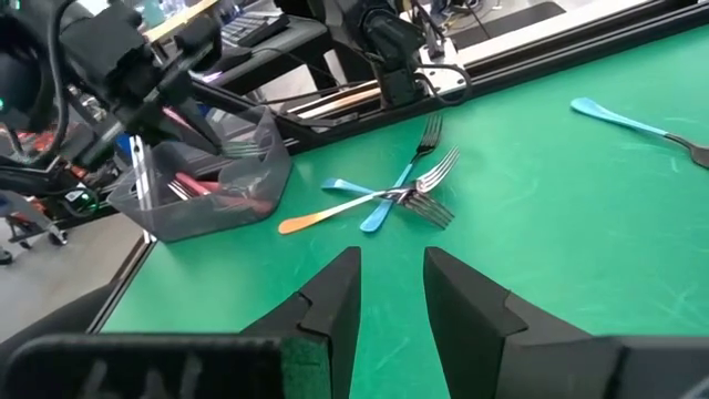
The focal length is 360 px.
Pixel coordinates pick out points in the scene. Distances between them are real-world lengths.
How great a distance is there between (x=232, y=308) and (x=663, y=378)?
337 millimetres

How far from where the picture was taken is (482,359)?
6.7cm

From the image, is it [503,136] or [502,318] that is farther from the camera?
[503,136]

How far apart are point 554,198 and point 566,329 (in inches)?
10.09

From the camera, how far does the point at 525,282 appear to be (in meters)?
0.243

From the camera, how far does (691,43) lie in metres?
0.365

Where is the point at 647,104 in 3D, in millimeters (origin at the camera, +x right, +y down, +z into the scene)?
(261, -89, 324)

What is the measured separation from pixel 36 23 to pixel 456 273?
1.345ft

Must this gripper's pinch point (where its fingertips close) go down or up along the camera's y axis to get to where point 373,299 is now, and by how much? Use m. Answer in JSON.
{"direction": "down", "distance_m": 0.057}

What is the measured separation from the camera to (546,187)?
0.298m

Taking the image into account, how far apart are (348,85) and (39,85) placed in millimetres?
381

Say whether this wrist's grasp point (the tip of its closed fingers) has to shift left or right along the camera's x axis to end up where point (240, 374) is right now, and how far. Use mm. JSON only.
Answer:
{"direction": "left", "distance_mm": 22}

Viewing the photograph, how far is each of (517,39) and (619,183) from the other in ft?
1.004

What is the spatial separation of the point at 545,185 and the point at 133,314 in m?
0.421

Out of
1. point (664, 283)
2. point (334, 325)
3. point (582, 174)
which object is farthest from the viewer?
point (582, 174)

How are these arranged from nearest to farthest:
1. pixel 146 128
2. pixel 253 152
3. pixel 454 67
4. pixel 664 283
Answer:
1. pixel 664 283
2. pixel 146 128
3. pixel 253 152
4. pixel 454 67

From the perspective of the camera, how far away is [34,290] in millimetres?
1951

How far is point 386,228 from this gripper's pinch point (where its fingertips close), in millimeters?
224

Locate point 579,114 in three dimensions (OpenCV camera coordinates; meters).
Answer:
(0.215, -0.086, 0.350)

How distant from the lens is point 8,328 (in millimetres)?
1748

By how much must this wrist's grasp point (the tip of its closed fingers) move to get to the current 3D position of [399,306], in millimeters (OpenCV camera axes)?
(18, 58, 156)

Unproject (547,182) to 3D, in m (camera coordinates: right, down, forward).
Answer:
(0.158, -0.017, 0.301)

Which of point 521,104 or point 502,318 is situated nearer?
point 502,318

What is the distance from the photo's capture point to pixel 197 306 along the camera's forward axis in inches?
13.71

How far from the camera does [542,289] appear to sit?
0.235 metres

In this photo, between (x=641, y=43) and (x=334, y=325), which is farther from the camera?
(x=641, y=43)

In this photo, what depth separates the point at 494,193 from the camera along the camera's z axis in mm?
314
